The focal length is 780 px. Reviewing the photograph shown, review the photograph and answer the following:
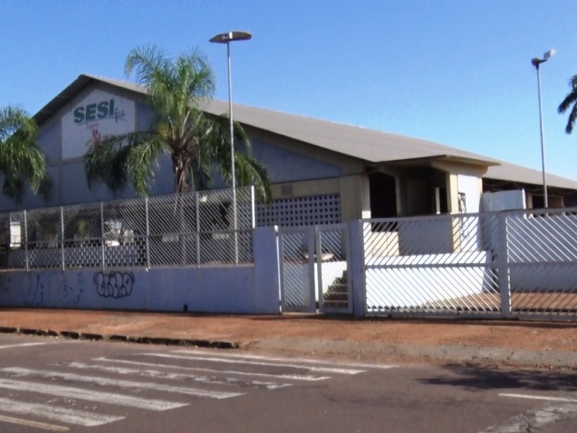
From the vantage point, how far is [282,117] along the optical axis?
34040 mm

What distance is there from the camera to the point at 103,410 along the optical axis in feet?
27.4

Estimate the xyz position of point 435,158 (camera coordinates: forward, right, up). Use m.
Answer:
(24.11, 4.50, 1.78)

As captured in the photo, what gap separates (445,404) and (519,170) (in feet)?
113

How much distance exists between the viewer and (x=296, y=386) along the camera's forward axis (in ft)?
31.9

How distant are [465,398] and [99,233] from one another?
48.9 ft

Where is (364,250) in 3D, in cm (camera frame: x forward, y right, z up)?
(1673, 162, -73)

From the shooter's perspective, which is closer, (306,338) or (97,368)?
(97,368)

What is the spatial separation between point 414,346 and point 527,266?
3308 millimetres

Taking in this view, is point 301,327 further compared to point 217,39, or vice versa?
point 217,39

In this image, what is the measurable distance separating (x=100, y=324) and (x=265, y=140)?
423 inches

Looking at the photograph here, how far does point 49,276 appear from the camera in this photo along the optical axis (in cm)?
2305

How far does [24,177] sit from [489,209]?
1687 cm

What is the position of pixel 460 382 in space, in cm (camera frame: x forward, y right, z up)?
(993, 218, -209)

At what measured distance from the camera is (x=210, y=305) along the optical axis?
1945 cm

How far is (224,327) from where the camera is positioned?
16356 millimetres

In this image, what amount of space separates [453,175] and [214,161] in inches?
355

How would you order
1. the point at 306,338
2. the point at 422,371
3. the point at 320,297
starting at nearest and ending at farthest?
the point at 422,371, the point at 306,338, the point at 320,297

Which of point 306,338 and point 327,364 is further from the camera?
point 306,338

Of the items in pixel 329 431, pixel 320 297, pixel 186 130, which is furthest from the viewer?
pixel 186 130

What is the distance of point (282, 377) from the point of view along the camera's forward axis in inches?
410

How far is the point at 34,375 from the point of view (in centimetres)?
1091

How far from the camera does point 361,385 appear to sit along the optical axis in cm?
971
